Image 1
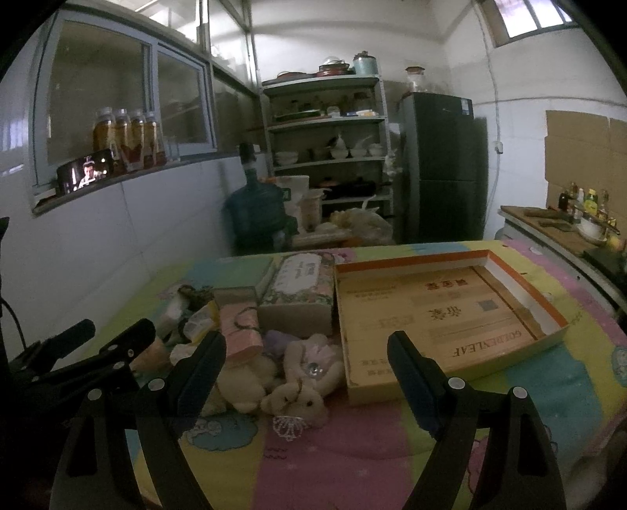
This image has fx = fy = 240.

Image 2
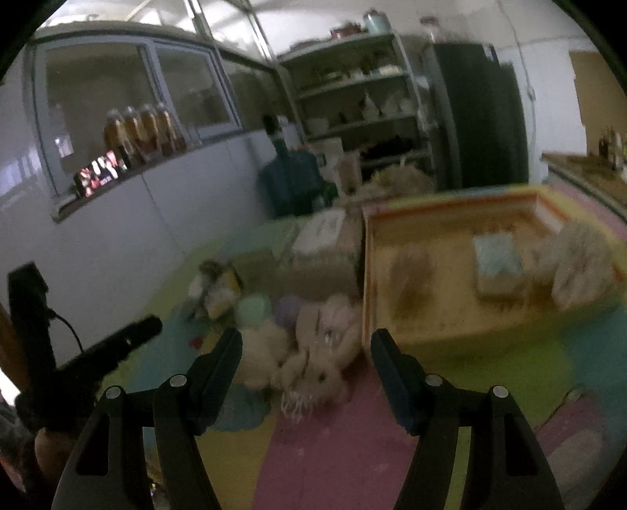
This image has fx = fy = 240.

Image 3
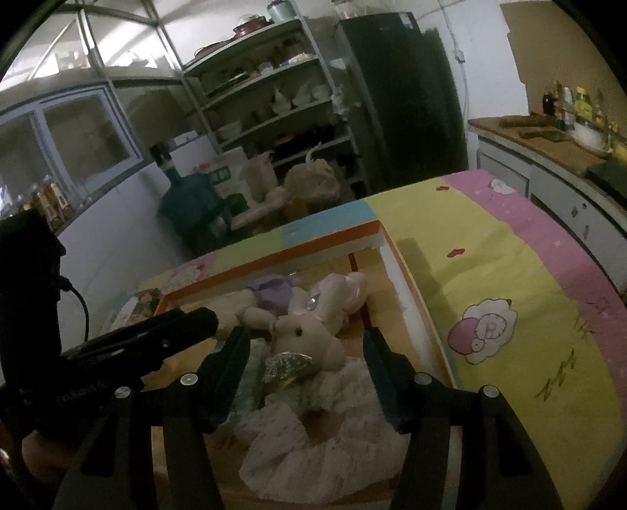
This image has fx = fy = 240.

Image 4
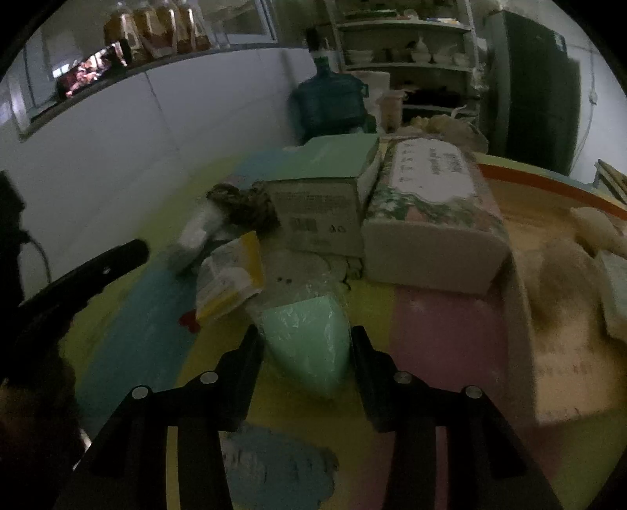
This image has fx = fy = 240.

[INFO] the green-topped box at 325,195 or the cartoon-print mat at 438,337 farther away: green-topped box
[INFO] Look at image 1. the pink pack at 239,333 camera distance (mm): 220
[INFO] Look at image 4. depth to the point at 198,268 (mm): 192
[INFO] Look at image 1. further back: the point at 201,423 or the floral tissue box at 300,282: floral tissue box at 300,282
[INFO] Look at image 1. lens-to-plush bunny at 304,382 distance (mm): 196
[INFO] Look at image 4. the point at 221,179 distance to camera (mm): 368
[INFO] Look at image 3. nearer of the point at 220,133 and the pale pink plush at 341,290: pale pink plush at 341,290
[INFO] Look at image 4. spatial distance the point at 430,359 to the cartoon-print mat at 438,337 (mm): 15
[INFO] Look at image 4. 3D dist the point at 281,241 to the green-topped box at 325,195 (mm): 75
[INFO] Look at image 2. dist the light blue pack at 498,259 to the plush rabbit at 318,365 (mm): 190
